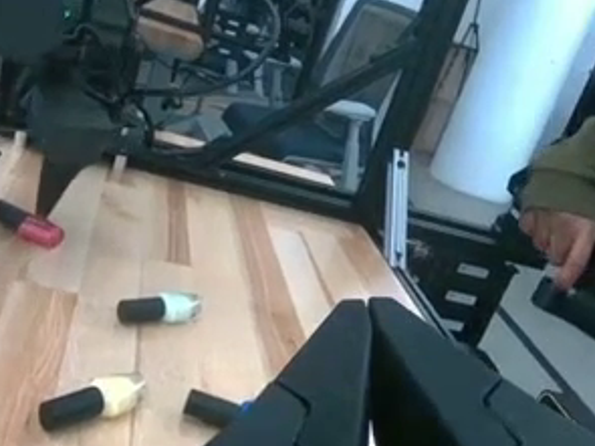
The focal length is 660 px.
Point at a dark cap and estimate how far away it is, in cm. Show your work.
Location: (69, 410)
Endpoints: (39, 419), (104, 398)
Apparent span = √((104 − 39)² + (419 − 398)²) = 68 px
Physical span ≈ 3.5 cm
Depth = focal length × physical span / apparent span = 660 × 3.5 / 68 = 34.0 cm
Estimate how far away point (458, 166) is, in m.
3.827
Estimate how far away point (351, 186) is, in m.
0.927
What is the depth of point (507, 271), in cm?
88.4
